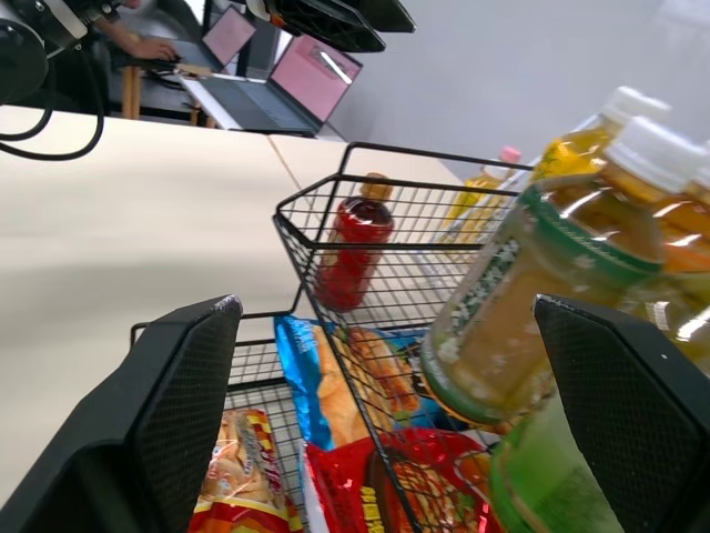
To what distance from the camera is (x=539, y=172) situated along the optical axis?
0.262 metres

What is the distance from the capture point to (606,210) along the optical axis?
15.5 centimetres

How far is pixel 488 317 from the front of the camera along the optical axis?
0.188 meters

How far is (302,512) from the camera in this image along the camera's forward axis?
303 millimetres

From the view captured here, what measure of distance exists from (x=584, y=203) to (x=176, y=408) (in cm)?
15.1

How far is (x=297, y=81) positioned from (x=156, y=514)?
132.8cm

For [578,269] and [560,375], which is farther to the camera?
[578,269]

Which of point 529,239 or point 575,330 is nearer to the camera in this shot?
point 575,330

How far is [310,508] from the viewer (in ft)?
0.822

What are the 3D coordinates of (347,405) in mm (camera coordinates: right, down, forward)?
(-8, 92, 291)

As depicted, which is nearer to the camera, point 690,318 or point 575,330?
point 575,330

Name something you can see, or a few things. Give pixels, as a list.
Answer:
- red bottle (357,254)

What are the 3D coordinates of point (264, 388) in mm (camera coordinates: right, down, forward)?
(-81, 102, 370)

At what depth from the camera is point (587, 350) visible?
82 mm

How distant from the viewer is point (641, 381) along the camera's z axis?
6.7 centimetres

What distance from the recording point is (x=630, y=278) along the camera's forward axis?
0.149 m

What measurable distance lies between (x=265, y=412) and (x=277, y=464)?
0.207 feet

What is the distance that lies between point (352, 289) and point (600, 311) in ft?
1.216
